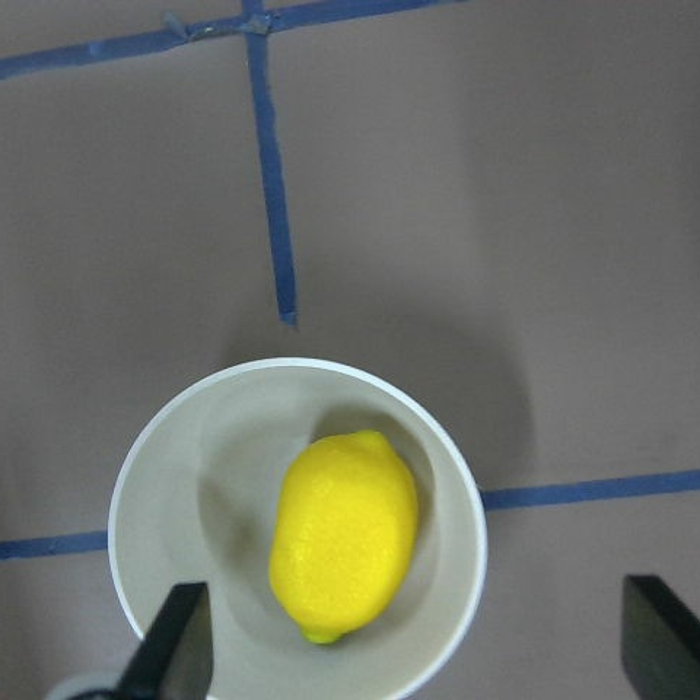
Q: For this image, determine the depth of the lemon.
A: 11.5 inches
Q: Could you work out how far sideways the hand needs to shift to line up with the lemon?
A: left by 0.8 inches
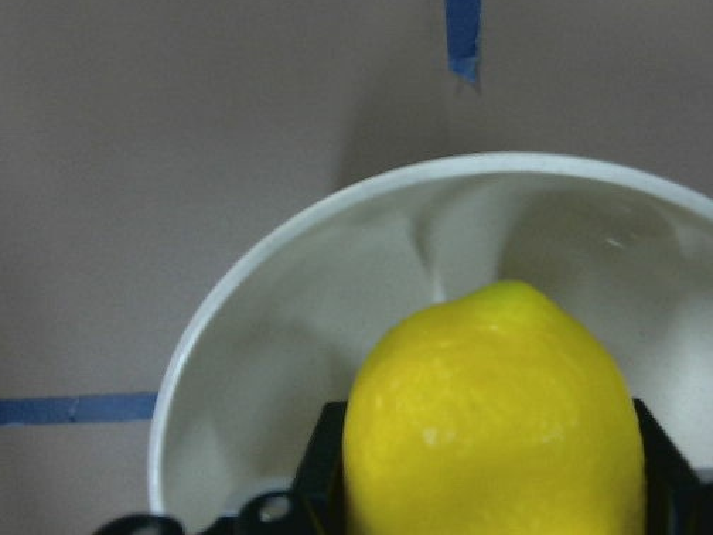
Q: For this image, determine the depth of the lemon.
A: 4.9 inches
